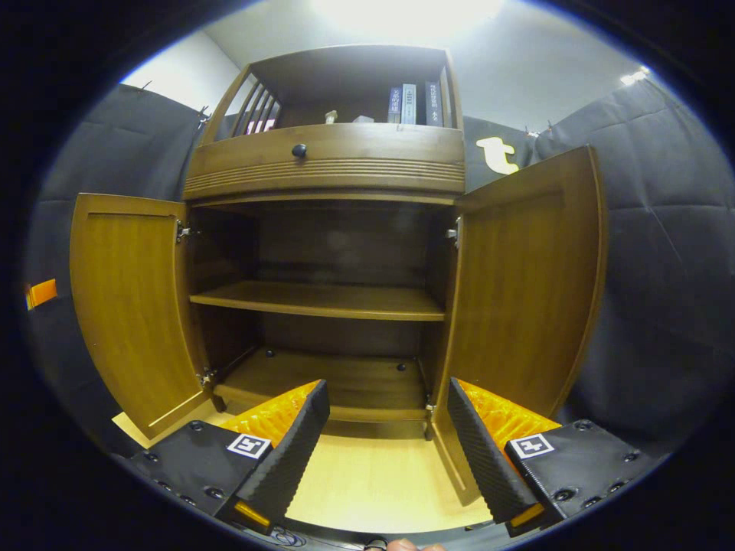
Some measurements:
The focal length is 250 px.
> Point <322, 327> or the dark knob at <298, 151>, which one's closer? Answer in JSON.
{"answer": "dark knob at <298, 151>"}
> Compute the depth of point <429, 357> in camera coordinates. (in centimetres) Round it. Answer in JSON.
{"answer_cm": 53}
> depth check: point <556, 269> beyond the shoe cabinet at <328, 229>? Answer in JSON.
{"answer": false}
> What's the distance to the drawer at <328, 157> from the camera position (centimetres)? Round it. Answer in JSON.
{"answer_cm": 37}
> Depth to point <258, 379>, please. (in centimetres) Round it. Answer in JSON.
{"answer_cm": 56}
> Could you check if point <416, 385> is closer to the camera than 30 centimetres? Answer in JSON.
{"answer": false}
